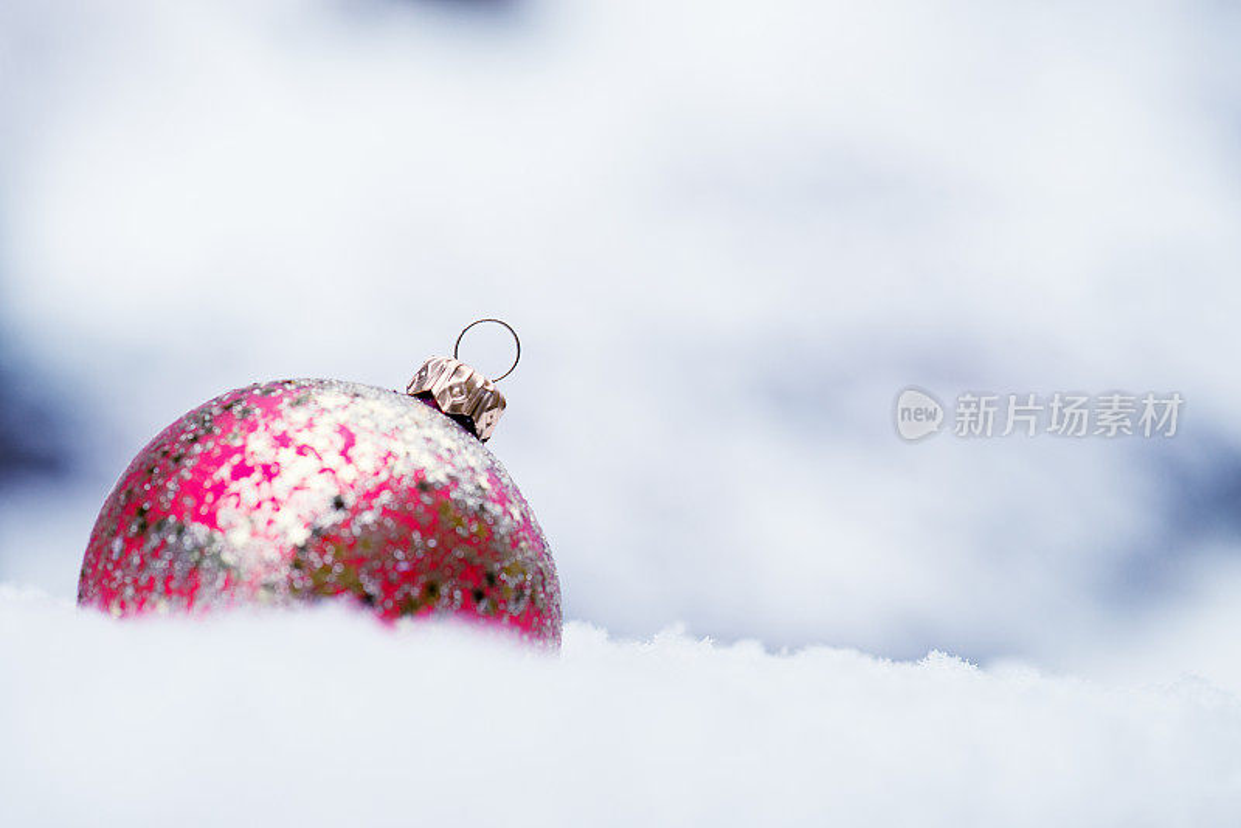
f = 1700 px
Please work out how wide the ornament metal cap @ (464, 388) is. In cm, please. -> 1.2 cm
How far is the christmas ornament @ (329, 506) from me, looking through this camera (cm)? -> Close to 20.1 cm.
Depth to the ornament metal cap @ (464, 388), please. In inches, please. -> It's roughly 8.9 in from the lens.
